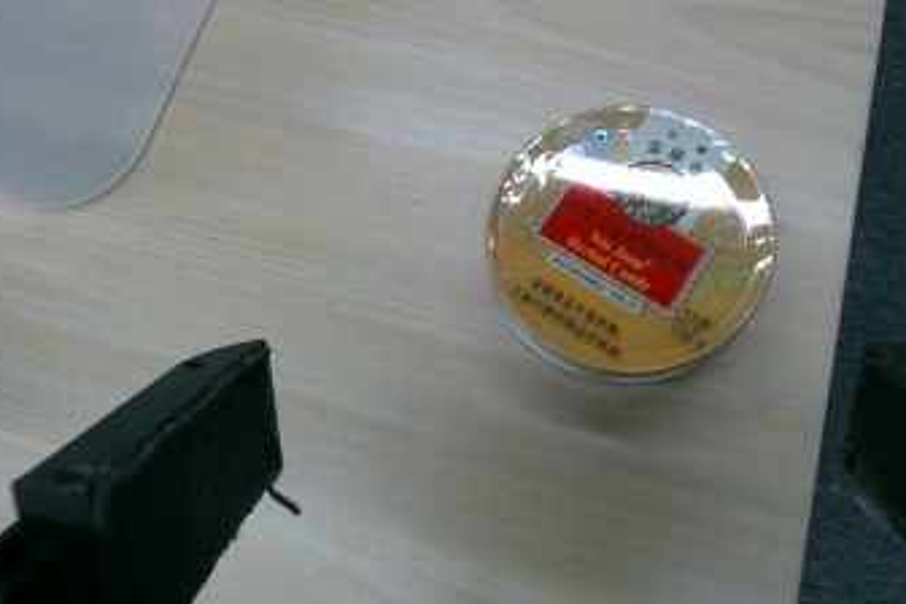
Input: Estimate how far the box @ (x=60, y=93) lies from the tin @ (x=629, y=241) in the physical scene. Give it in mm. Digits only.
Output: 195
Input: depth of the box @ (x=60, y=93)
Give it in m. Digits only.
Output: 0.194
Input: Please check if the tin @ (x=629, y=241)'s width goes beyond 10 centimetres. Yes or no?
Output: no
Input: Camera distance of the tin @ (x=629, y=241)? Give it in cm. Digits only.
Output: 14.1
